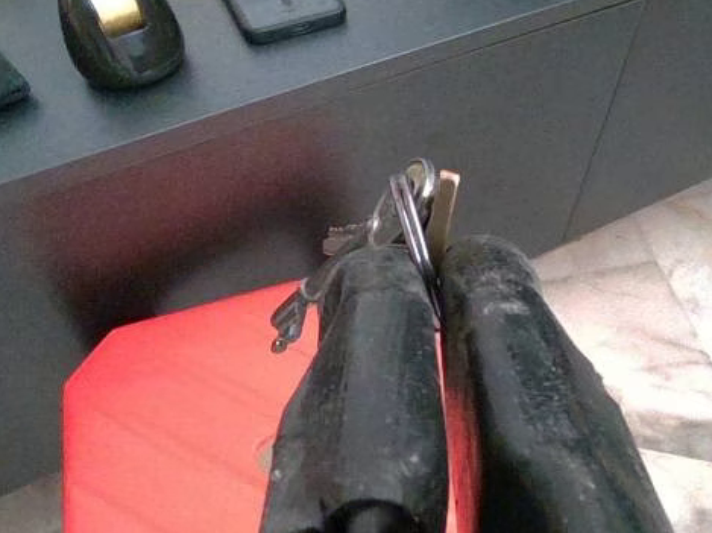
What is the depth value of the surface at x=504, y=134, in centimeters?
54.6 centimetres
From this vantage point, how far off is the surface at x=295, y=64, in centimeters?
43.7 centimetres
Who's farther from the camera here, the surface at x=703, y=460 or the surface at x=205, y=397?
the surface at x=703, y=460
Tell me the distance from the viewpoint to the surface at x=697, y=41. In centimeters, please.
57.6 centimetres
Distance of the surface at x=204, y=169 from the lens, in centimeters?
43.4 centimetres
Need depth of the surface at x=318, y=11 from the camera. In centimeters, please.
46.0 centimetres
